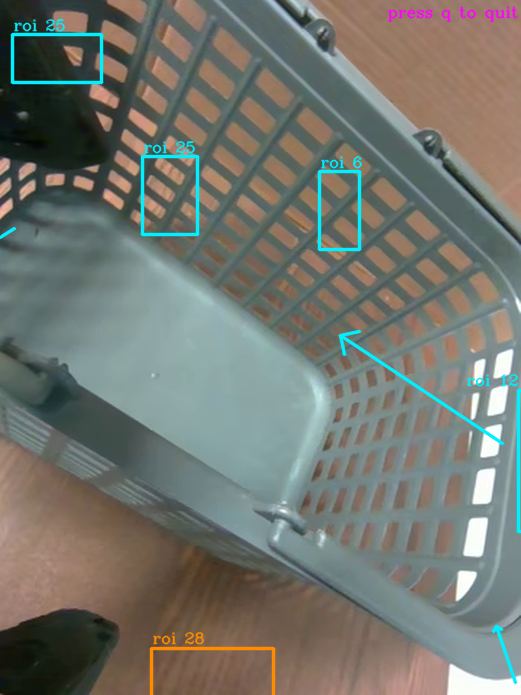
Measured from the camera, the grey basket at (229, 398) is 47.2 cm away.
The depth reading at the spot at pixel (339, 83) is 31.3 cm.
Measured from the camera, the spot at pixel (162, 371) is 45.0 cm away.
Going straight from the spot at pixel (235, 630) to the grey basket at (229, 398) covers 21.8 cm.
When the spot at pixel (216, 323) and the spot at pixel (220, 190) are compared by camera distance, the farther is the spot at pixel (216, 323).
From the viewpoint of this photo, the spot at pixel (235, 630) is 41.2 cm away.
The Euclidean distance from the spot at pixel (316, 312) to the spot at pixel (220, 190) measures 14.5 cm.
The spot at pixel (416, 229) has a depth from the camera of 36.6 cm.
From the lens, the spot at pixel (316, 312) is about 46.9 cm away.
